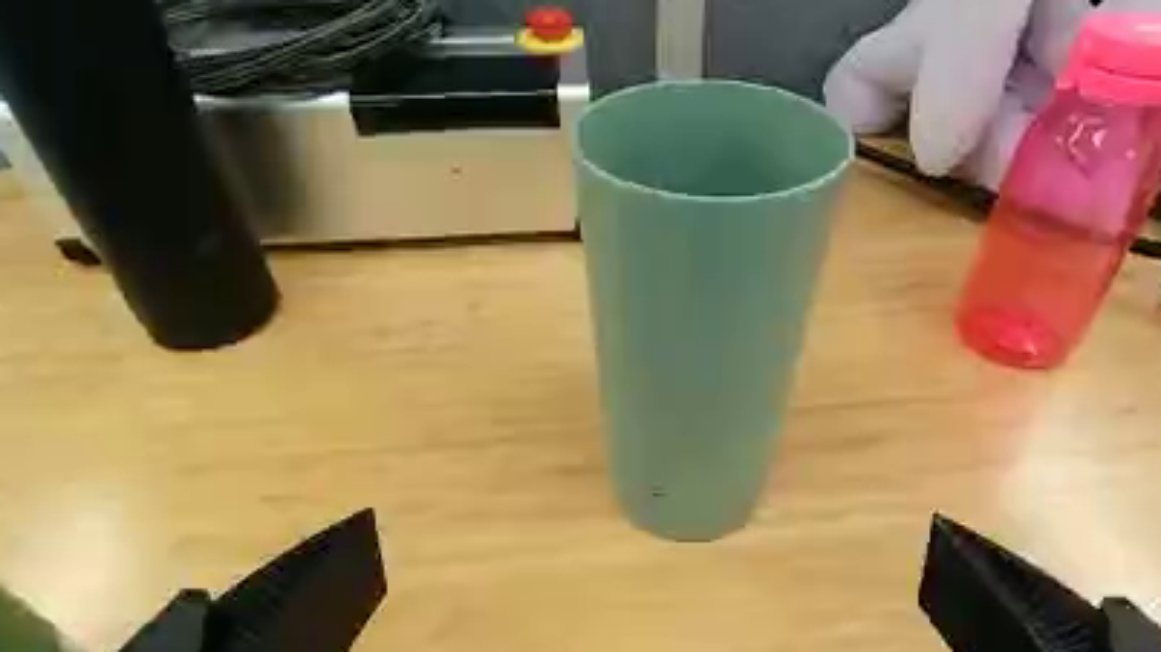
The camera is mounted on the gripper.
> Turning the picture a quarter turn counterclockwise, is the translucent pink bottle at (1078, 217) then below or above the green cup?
Above
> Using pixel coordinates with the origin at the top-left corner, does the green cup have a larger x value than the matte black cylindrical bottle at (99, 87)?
Yes
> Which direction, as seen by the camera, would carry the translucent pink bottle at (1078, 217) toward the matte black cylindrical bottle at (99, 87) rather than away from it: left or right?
Left
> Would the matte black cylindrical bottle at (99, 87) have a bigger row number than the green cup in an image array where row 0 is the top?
No
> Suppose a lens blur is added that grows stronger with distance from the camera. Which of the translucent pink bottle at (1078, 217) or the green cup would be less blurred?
The green cup
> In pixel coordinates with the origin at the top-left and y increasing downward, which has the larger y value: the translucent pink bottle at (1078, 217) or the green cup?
The green cup
